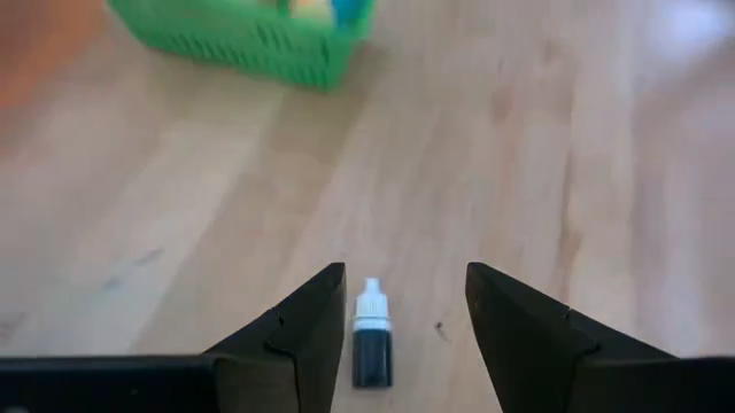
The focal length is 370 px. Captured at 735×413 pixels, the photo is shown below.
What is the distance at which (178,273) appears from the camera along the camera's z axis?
0.179m

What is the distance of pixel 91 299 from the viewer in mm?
168

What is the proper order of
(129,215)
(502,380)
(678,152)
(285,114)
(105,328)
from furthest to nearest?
(678,152) > (285,114) > (129,215) > (105,328) > (502,380)

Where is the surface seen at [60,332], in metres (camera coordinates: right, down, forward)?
(-0.135, 0.053, 0.160)

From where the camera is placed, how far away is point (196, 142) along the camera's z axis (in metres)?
0.211

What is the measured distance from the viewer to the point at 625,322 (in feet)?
0.685

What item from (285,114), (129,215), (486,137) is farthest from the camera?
(486,137)

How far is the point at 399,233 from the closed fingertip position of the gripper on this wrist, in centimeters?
9.9

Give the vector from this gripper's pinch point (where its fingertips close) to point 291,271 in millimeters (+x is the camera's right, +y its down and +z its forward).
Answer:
(-50, 12, 80)

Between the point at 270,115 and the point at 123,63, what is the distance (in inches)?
3.76

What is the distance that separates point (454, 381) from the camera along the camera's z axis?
18.0cm

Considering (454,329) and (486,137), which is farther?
(486,137)

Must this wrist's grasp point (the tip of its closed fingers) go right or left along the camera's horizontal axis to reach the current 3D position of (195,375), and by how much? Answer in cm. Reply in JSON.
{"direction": "left", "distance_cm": 2.7}

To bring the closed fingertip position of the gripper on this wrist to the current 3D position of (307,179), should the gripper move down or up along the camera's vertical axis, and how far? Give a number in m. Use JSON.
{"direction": "up", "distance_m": 0.037}

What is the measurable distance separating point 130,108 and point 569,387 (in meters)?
0.246

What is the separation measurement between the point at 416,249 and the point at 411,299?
2.8 centimetres

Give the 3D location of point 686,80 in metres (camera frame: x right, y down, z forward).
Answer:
(0.271, -0.112, 0.316)

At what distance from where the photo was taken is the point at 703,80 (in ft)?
1.052

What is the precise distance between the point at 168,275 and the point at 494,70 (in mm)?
256

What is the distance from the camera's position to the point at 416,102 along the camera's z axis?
0.252 metres

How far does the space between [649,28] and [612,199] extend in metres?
0.212

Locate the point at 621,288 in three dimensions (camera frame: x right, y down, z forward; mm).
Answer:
(149, 46, 218)

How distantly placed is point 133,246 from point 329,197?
10.0 cm

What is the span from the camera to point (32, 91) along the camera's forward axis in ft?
0.680

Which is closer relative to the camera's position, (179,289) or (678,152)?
(179,289)

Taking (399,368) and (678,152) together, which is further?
(678,152)

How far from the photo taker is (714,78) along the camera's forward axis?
0.325 m
